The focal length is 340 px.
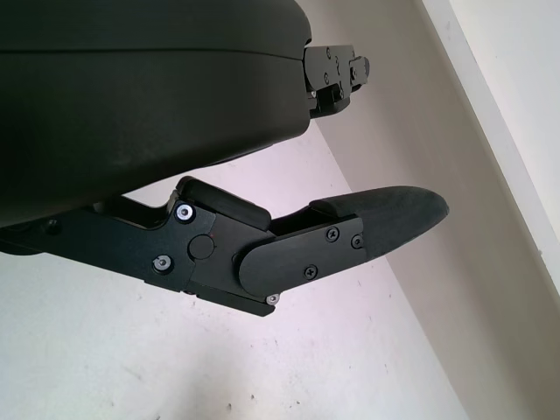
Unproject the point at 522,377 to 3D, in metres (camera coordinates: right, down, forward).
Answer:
(0.434, 0.305, 0.607)

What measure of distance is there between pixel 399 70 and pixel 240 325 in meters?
0.436

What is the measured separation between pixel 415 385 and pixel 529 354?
9.56 inches

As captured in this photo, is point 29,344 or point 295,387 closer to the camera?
point 29,344

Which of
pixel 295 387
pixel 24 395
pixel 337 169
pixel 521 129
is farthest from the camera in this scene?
pixel 337 169

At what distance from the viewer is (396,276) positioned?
650 millimetres

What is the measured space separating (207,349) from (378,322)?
325 mm

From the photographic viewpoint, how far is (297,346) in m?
0.321

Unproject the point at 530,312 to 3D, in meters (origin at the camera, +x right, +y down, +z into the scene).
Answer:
(0.409, 0.173, 0.554)

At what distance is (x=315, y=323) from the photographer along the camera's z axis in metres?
0.360

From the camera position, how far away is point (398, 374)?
47.3cm

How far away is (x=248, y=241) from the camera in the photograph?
83 mm

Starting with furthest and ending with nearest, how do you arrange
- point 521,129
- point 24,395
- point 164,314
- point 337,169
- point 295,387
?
1. point 337,169
2. point 521,129
3. point 295,387
4. point 164,314
5. point 24,395

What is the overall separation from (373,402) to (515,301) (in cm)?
33.3

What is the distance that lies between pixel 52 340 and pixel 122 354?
0.037 meters

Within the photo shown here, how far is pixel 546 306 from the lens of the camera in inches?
21.16

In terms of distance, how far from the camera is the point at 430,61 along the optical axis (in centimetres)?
48.2

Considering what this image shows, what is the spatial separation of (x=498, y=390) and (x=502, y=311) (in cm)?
18.3

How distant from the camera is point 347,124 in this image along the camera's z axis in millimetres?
594

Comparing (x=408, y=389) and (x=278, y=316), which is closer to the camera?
(x=278, y=316)

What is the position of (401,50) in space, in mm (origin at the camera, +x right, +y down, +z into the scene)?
(177, -228, 496)

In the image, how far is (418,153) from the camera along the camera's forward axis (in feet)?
1.794

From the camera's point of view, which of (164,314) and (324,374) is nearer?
(164,314)
